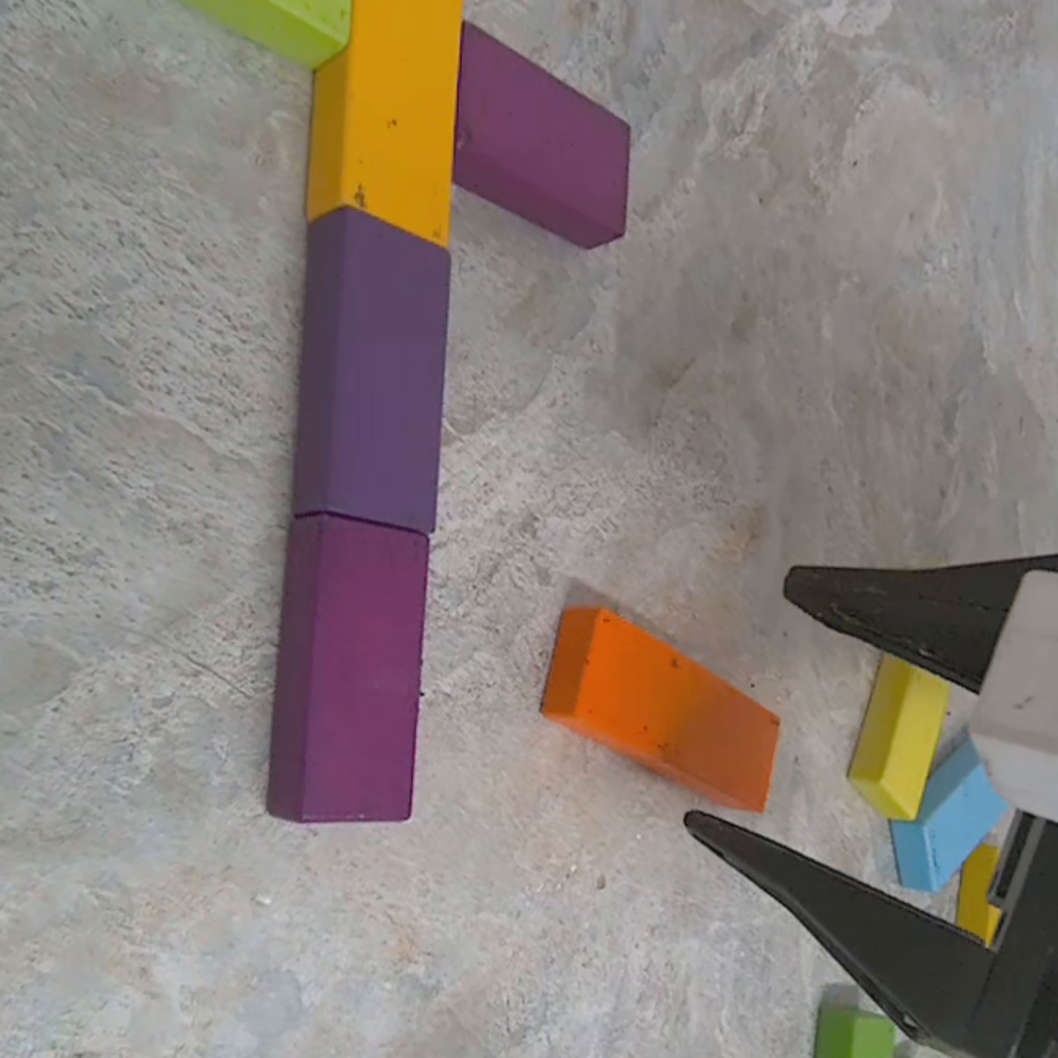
Determine the length of the darker purple block near (372, 274). Spell it out.
Six centimetres.
Does the dark violet block near (541, 149) stretch wider than 2 centimetres? Write 1 for yes and 0 for no.
1
Pick the nearer of the dark violet block near (541, 149) and the darker purple block near (372, 274).
The darker purple block.
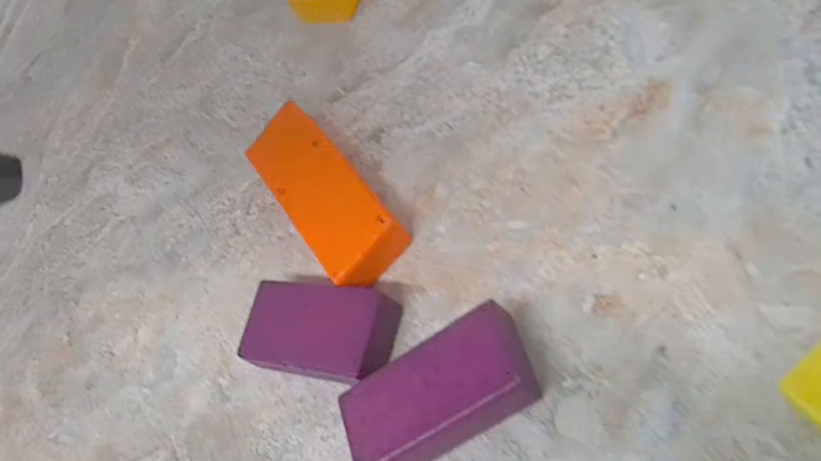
Determine the length of the purple block near (461, 380). Spell it out.
Six centimetres.
Does the purple block near (461, 380) stretch wider than 1 centimetre? Write 1 for yes and 0 for no.
1
Pick the nearer of the orange block near (354, 236) and the purple block near (461, 380).
The purple block.
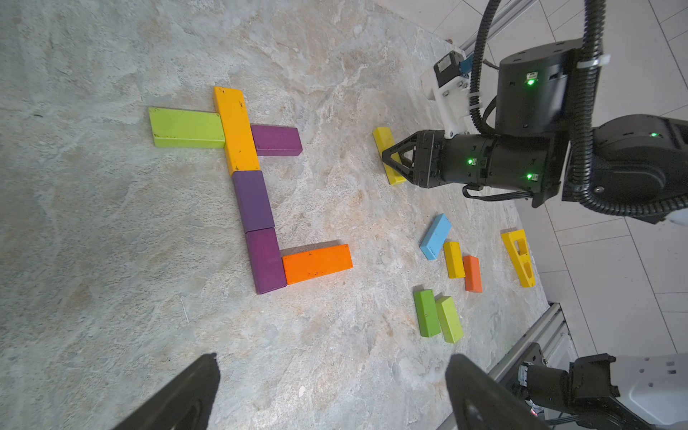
Determine the length of the yellow block near (230, 105). Spell it out.
Nine centimetres.
